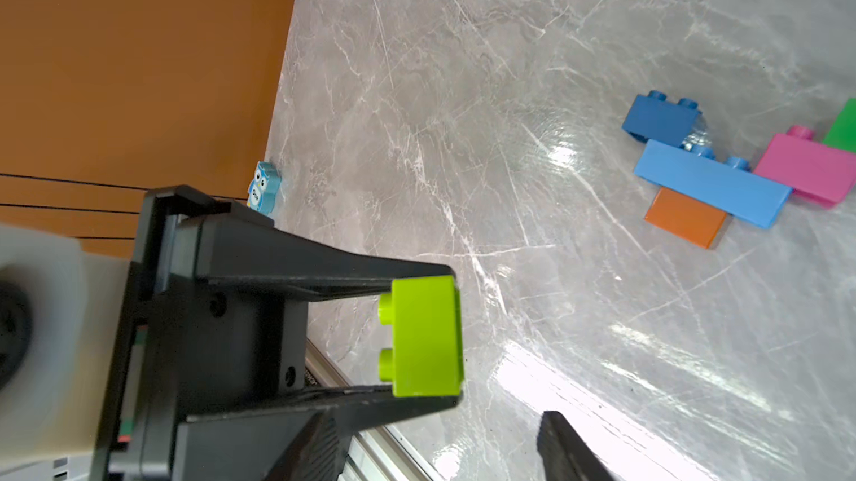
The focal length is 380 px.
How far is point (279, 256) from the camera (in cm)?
12.0
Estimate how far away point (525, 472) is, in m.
0.272
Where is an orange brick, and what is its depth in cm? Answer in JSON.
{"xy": [677, 212], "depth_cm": 19.6}
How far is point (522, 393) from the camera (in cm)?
27.8
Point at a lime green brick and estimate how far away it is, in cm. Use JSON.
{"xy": [421, 362], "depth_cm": 11.0}
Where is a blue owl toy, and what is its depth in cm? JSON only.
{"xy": [263, 189], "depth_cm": 54.3}
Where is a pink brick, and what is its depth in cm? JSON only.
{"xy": [820, 170], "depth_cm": 16.3}
